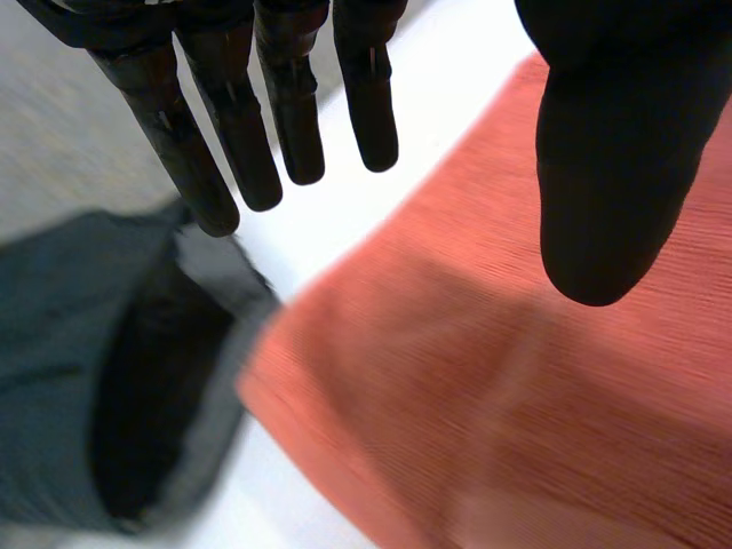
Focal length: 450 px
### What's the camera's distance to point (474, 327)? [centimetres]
around 20.7 cm

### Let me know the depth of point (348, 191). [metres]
around 0.390 m

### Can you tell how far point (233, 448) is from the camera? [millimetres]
around 249 mm

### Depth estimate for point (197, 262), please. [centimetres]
around 31.8 cm

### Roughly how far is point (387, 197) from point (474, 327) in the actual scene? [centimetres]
around 16.3 cm

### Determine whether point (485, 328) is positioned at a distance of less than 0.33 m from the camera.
yes

